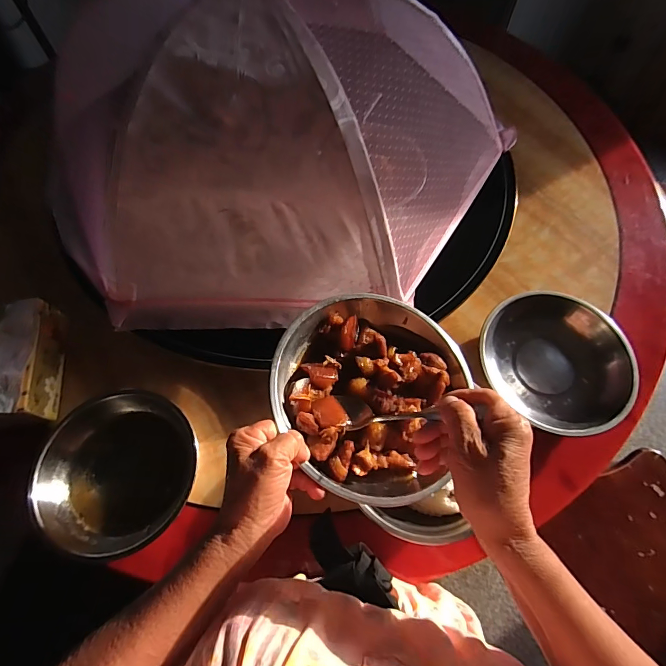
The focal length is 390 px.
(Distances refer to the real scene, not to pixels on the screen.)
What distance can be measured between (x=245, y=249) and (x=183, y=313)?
0.421ft

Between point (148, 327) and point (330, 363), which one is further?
point (148, 327)

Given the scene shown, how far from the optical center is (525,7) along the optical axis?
1.732m

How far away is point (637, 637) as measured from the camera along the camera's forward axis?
70.3cm

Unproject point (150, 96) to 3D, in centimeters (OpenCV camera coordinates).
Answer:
(-19.8, -25.6, 42.7)

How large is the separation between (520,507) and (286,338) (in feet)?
0.786

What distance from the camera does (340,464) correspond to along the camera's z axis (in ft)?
1.175

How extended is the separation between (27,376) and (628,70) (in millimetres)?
2423

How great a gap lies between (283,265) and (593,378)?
457 millimetres

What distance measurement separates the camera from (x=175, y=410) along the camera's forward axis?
50.5cm

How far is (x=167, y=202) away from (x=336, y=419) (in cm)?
33.2

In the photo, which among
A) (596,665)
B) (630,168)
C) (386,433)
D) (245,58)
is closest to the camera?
(596,665)

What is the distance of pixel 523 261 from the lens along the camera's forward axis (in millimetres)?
658

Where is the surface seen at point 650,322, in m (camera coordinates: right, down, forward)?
(0.488, -0.017, 0.606)

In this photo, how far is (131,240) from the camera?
1.638 feet

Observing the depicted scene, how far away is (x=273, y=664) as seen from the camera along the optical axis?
236mm

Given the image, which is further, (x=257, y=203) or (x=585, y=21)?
(x=585, y=21)

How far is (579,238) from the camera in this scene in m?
0.672

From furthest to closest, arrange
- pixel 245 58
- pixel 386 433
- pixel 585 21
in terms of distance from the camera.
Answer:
pixel 585 21 > pixel 245 58 > pixel 386 433

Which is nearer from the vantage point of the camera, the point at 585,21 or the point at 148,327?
the point at 148,327

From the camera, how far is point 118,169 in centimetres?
45.8

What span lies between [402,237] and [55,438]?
0.512 m

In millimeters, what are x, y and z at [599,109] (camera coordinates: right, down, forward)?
(540, -452, 798)
